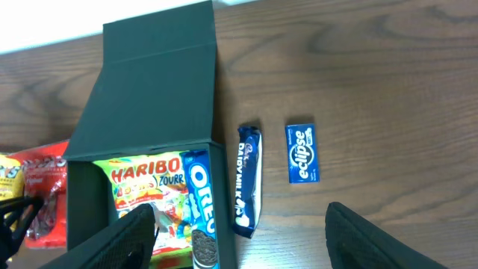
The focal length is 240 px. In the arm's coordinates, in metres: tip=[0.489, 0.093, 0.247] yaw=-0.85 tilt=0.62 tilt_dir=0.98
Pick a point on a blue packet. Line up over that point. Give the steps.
Blue packet: at (248, 167)
Where the gripper would land: (268, 188)
Offset right in the image ≈ -0.026 m
Offset up in the image ≈ 0.028 m
Image right, in the arm's axes = (cos(yaw), sin(yaw)) = (cos(-0.85), sin(-0.85)) = (0.660, -0.751)
Image up, in the arm's axes = (-sin(yaw), cos(yaw)) = (0.751, 0.660)
Move = offset right * image right + offset up * image up = -0.026 * (0.660, -0.751) + 0.028 * (0.751, 0.660) = (0.004, 0.038) m
Target = tip + move = (0.489, 0.093) + (0.004, 0.038) = (0.493, 0.131) m
Distance to move = sqrt(0.004^2 + 0.038^2) = 0.038 m
Lined up before the move (within 0.02 m)? 0.038 >= 0.02, so no
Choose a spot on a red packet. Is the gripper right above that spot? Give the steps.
Red packet: at (42, 161)
Where the gripper would land: (268, 188)
Offset right in the image ≈ -0.344 m
Offset up in the image ≈ 0.036 m
Image right, in the arm's axes = (cos(yaw), sin(yaw)) = (cos(-0.85), sin(-0.85)) = (0.660, -0.751)
Image up, in the arm's axes = (-sin(yaw), cos(yaw)) = (0.751, 0.660)
Move = offset right * image right + offset up * image up = -0.344 * (0.660, -0.751) + 0.036 * (0.751, 0.660) = (-0.200, 0.282) m
Target = tip + move = (0.489, 0.093) + (-0.200, 0.282) = (0.289, 0.375) m
Distance to move = sqrt((-0.200)^2 + 0.282^2) = 0.346 m
Lined up (within 0.02 m)? 0.346 >= 0.02, so no
